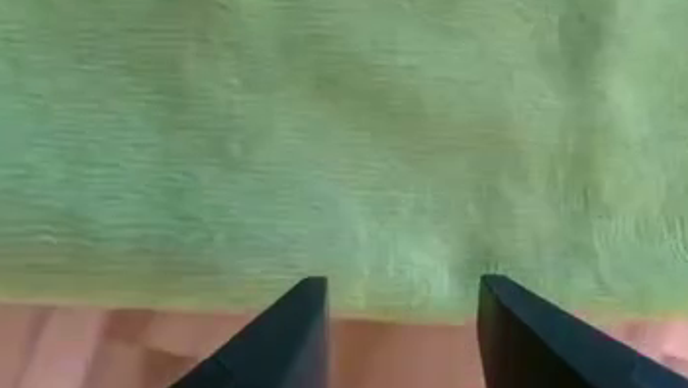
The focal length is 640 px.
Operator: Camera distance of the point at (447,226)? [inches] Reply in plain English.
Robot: The point at (447,226) sits about 5.2 inches away.
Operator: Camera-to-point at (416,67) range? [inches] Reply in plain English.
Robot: It's roughly 5.1 inches from the lens.
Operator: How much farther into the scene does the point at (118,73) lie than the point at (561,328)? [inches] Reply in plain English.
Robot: My estimate is 1.3 inches.
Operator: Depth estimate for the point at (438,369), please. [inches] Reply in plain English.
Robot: The depth is 5.8 inches.
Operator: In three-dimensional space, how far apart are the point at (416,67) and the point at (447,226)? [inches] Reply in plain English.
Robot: They're about 1.3 inches apart.
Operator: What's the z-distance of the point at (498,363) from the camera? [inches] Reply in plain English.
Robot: Somewhere near 3.7 inches.
